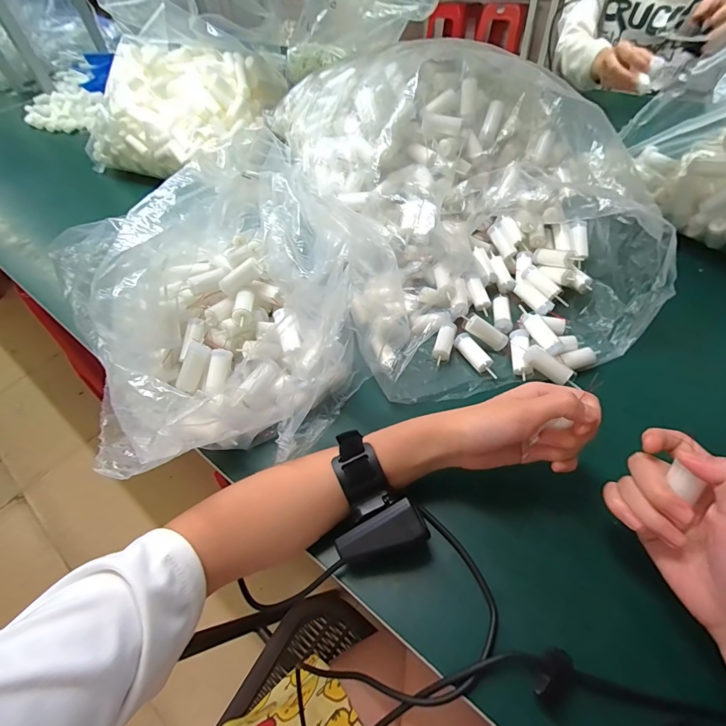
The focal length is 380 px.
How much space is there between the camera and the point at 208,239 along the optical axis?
479 mm

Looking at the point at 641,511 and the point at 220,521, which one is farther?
the point at 220,521

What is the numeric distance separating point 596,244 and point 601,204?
0.147 m

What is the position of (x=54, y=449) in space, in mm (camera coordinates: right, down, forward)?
(-1071, 302, 1318)

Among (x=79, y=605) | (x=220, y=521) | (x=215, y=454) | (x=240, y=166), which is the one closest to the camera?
(x=79, y=605)

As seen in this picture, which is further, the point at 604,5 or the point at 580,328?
the point at 604,5

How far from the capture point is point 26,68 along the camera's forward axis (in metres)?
1.258

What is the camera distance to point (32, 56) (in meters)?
1.302

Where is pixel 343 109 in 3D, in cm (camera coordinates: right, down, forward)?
(-2.5, -33.1, 49.6)

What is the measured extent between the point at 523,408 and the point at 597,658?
18.2cm

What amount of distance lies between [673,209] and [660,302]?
21.0 centimetres

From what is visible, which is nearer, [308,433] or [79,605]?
[79,605]

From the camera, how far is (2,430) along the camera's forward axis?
1.378 metres

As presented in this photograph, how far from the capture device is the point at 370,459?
0.305 meters

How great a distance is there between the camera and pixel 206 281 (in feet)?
1.391

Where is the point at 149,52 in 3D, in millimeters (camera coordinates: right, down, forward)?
(-399, -581, 710)

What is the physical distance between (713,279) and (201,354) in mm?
642

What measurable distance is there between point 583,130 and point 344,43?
0.709m

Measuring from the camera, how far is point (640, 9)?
34.83 inches

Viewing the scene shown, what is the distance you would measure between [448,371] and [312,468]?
0.678 ft

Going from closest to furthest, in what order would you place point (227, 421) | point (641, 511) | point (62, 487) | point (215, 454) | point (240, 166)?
point (641, 511) < point (227, 421) < point (215, 454) < point (240, 166) < point (62, 487)

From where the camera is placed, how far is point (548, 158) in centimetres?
51.7

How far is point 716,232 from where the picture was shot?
0.477 metres
